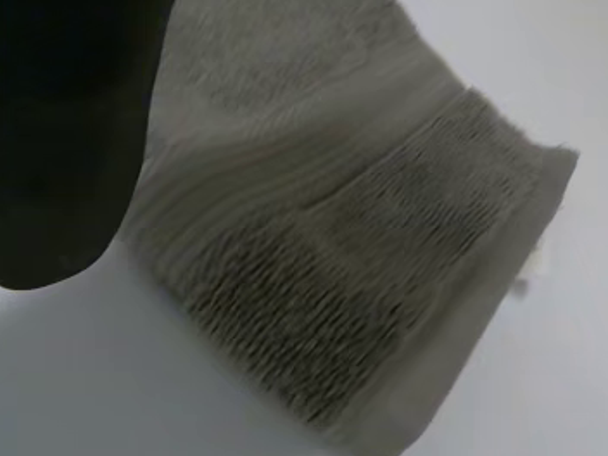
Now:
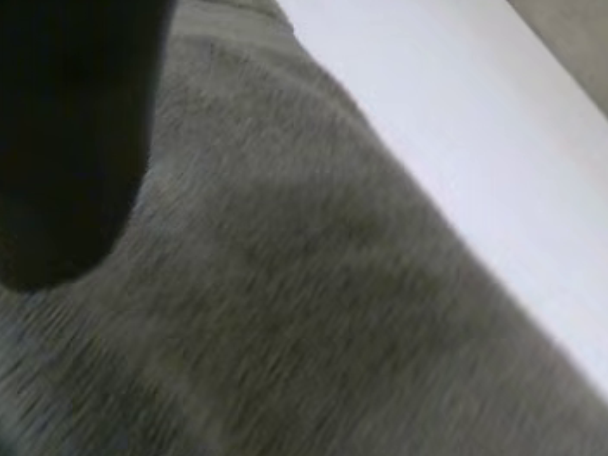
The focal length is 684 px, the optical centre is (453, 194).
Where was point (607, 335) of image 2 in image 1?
out of view
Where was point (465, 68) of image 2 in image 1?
out of view
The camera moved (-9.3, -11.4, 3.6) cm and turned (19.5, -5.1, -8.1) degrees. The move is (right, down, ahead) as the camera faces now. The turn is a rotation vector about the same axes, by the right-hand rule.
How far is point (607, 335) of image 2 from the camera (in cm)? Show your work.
Match in image 1: out of view, so can't triangulate
Depth ≈ 40.9 cm
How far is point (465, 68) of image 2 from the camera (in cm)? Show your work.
Match in image 1: out of view, so can't triangulate
Depth ≈ 55.8 cm
